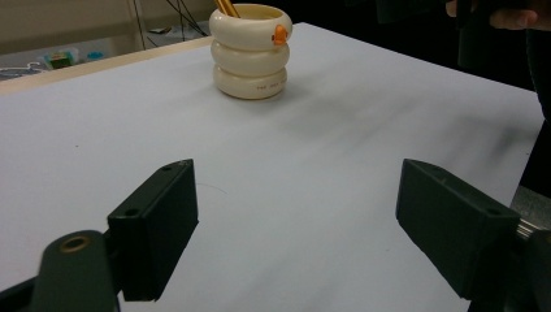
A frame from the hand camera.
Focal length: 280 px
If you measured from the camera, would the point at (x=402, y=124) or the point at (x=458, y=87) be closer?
The point at (x=402, y=124), by the look of it.
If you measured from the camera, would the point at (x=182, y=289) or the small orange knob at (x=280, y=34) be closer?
The point at (x=182, y=289), by the look of it.
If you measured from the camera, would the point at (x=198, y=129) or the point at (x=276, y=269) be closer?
The point at (x=276, y=269), by the look of it.
